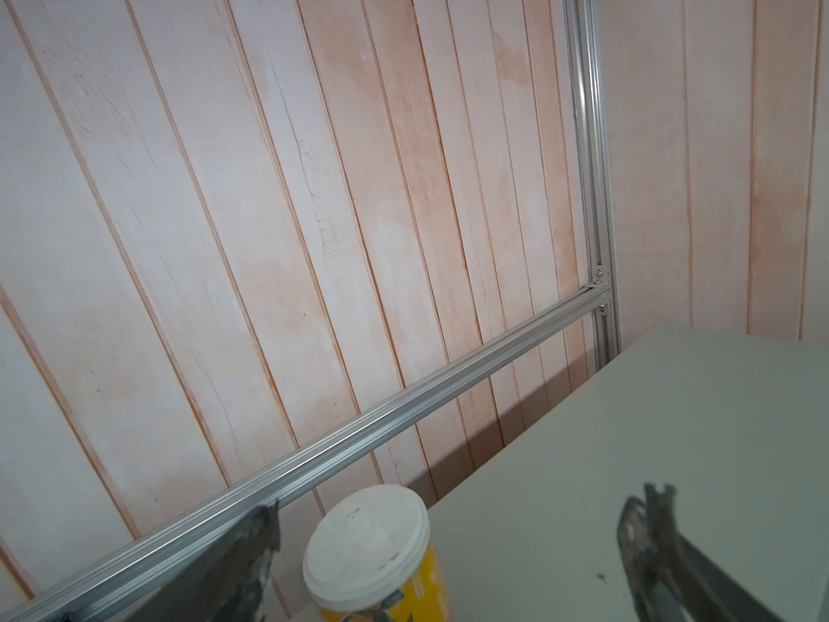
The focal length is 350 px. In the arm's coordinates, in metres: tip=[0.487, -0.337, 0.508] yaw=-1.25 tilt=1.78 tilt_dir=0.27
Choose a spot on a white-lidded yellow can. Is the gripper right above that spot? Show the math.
White-lidded yellow can: pixel (374, 577)
Spot straight below the gripper: below the image
Gap right in the image ≈ -0.047 m
Gap up in the image ≈ 0.047 m
Image right, in the arm's axes = (cos(yaw), sin(yaw)) = (cos(-1.25), sin(-1.25)) = (0.315, -0.949)
Image up, in the arm's axes = (-sin(yaw), cos(yaw)) = (0.949, 0.315)
Move = gap right × image right + gap up × image up = -0.047 × (0.315, -0.949) + 0.047 × (0.949, 0.315) = (0.030, 0.059) m
Target = tip + move = (0.487, -0.337) + (0.030, 0.059) = (0.517, -0.278) m
Length of the move = √(0.030² + 0.059²) = 0.066 m
Lined up (within 0.02 m)? 0.066 ≥ 0.02, so no
